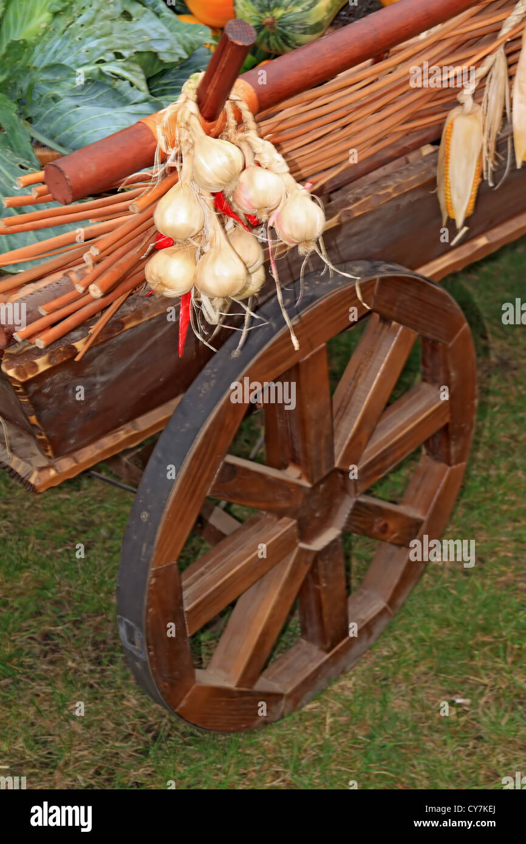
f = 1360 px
1. Need depth of the point at [426, 84] from the camera. I need it in m.
1.74 m.
2. Check whether the willow stick at pixel [87, 311] lies at a greater depth than the point at [334, 513]. Reply YES or NO.
NO.
3. Between the red chili pepper at pixel [184, 319] and the point at [426, 84], how far is it (m)?
0.45 m.
4. How far away from the viewer does the red chili pepper at pixel [184, 319] sit (m)?
1.59 m.
5. How far is the point at [169, 526] from the willow stick at pixel [87, 311] (m)?
0.31 m.
